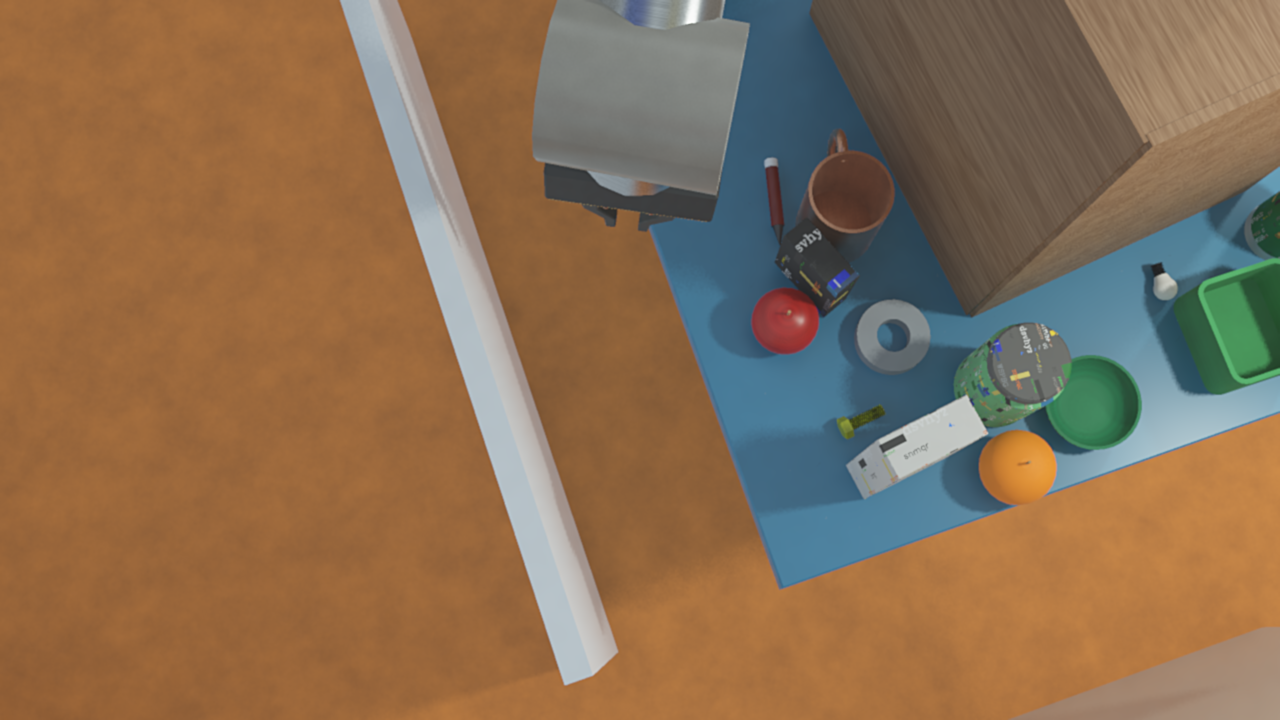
**depth from camera for the bowl at column 1096, row 404
Use feet.**
4.3

**For this image, determine the depth of the bulb at column 1163, row 283. Use feet.**
4.4

**Which of these is closer to the viewer: the point at column 445, row 365 or the bolt at column 859, row 421?**
bolt at column 859, row 421

